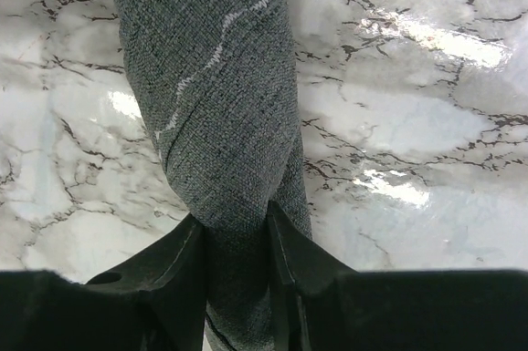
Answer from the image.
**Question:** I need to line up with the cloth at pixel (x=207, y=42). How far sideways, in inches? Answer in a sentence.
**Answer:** Measured sideways from the fingers, the position of the cloth is 0.3 inches left.

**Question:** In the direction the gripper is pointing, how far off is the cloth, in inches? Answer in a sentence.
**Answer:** The approach-axis offset between the TCP and the cloth is 0.4 inches.

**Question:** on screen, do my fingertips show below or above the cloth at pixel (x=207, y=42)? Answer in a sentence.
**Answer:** The fingertips appear below the cloth at pixel (x=207, y=42) in the photo.

